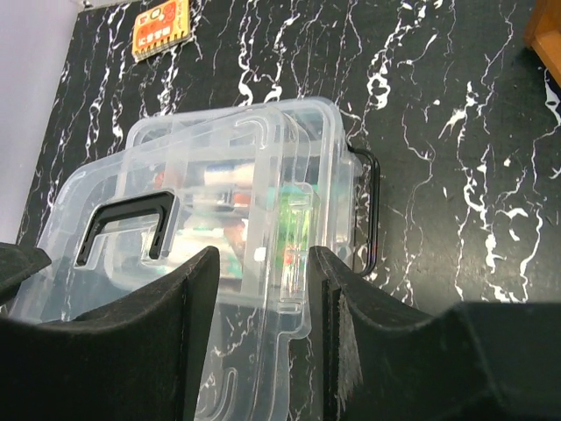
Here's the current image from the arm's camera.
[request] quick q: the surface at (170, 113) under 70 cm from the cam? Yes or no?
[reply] Yes
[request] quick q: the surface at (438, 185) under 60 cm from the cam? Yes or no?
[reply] Yes
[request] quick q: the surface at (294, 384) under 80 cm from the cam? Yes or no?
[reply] Yes
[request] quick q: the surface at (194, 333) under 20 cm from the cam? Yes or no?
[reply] Yes
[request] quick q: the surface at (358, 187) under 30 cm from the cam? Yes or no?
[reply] No
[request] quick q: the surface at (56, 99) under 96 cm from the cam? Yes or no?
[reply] Yes
